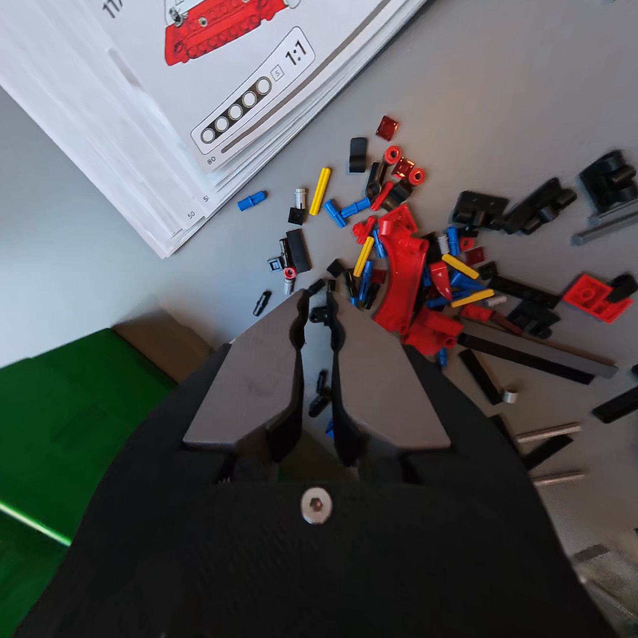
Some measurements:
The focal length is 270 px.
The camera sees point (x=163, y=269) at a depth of 16.8 cm.
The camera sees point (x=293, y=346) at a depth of 9.5 cm.
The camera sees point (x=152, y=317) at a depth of 18.2 cm.
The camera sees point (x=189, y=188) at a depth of 14.0 cm.
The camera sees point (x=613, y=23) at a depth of 11.1 cm.
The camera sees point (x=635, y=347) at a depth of 16.3 cm.
